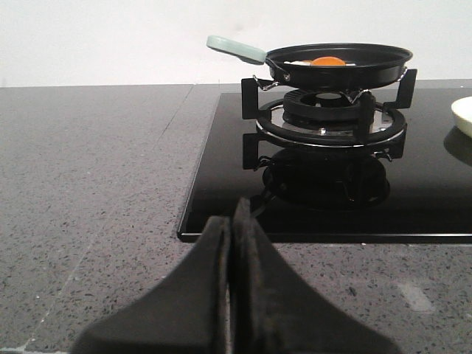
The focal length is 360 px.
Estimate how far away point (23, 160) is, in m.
0.39
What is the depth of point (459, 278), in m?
0.21
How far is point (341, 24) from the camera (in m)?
0.66
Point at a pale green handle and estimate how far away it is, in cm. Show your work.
Position in the image: (234, 49)
Endpoints: (206, 40), (265, 59)
Span in the image = √((265 - 206)² + (59 - 40)²) = 62 px
Physical span ≈ 6.2 cm
Distance = focal length · physical span / span in the image = 360 · 6.2 / 62 = 36.0 cm
